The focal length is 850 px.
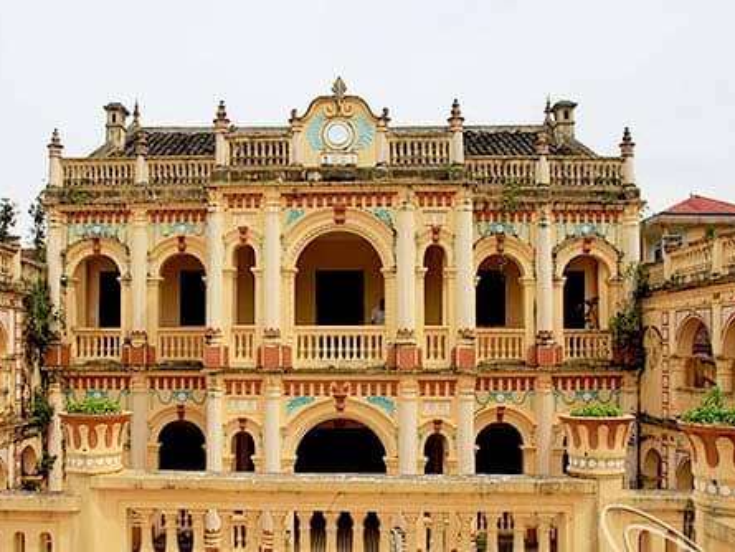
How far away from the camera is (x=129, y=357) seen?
1831cm

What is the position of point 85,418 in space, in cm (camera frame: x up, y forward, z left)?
(-107, 632, 212)

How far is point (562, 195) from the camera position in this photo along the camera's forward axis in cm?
1849

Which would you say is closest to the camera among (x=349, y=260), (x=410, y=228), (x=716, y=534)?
(x=716, y=534)

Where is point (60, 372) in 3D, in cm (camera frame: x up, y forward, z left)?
(-213, 1850, 677)

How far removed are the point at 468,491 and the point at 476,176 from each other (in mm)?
12901

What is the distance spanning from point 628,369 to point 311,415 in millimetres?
6827

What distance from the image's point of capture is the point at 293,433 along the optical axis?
1727cm

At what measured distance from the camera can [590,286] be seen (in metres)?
19.9

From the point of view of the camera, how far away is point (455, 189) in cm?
1745

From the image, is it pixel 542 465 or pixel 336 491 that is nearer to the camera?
pixel 336 491

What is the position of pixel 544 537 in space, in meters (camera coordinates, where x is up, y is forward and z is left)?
(-1.90, 6.27, -1.28)

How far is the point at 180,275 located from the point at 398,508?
49.8ft

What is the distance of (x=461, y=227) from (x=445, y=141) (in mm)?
1864

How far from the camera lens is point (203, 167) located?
60.9 feet

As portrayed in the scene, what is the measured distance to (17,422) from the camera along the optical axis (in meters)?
17.1

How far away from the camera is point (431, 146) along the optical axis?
1777cm

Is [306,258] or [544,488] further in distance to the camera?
[306,258]

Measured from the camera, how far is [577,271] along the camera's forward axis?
790 inches

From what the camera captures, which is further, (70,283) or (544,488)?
(70,283)

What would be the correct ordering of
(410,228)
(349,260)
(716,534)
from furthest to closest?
(349,260), (410,228), (716,534)

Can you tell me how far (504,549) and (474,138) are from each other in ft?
35.7

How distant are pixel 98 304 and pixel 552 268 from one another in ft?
34.5
